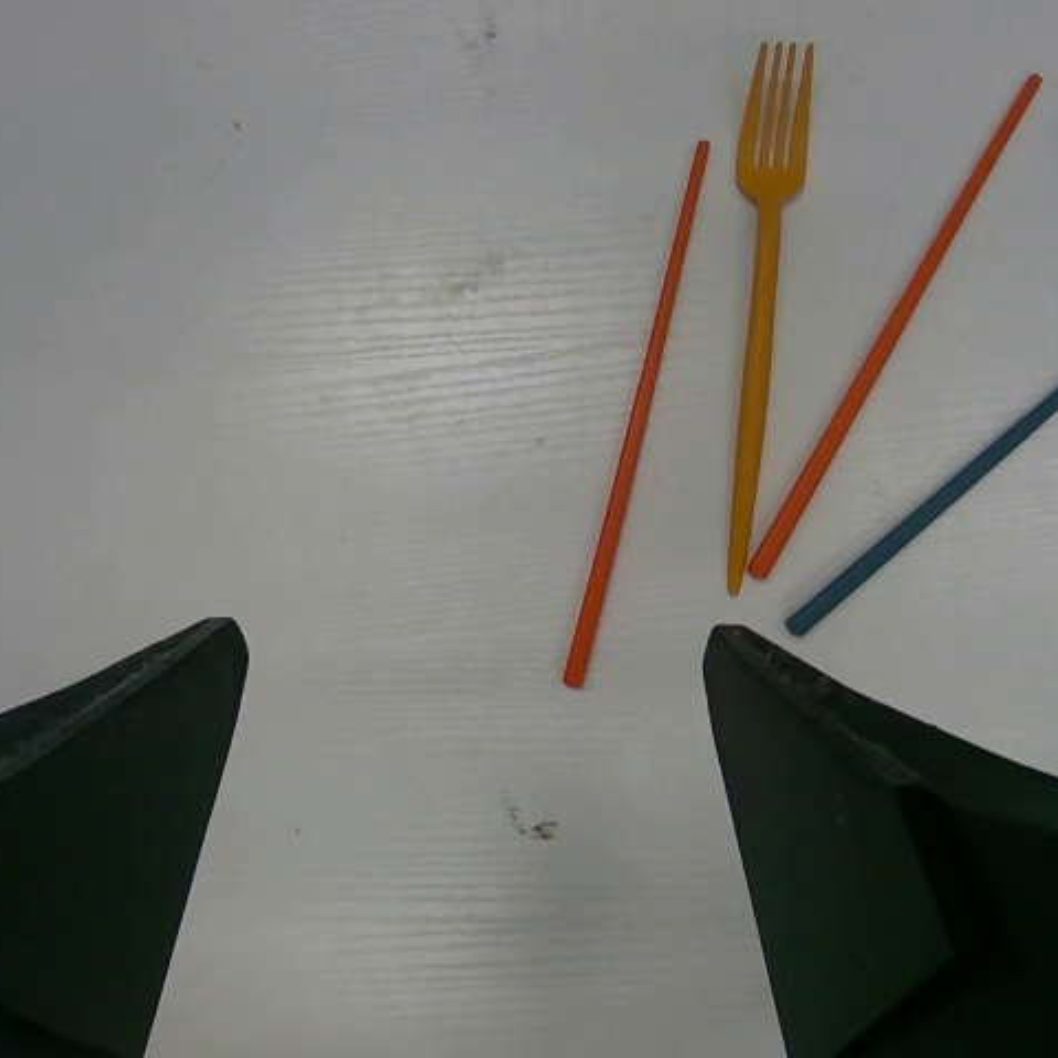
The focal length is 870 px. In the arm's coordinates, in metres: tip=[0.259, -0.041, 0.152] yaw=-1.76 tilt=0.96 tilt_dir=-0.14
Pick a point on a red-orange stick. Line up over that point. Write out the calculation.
Red-orange stick: pixel (580, 655)
Where the gripper would land: (522, 625)
Error right in the picture ≈ 0.019 m
Error up in the picture ≈ -0.010 m
Picture right, in the arm's axes = (cos(yaw), sin(yaw)) = (cos(-1.76), sin(-1.76)) = (-0.188, -0.982)
Picture up, in the arm's axes = (-sin(yaw), cos(yaw)) = (0.982, -0.188)
Move = error right × picture right + error up × picture up = 0.019 × (-0.188, -0.982) + (-0.010) × (0.982, -0.188) = (-0.013, -0.017) m
Target = tip + move = (0.259, -0.041) + (-0.013, -0.017) = (0.246, -0.058) m
Distance to move = √((-0.013)² + (-0.017)²) = 0.021 m
Lined up before the move (within 0.02 m)? 0.021 ≥ 0.02, so no
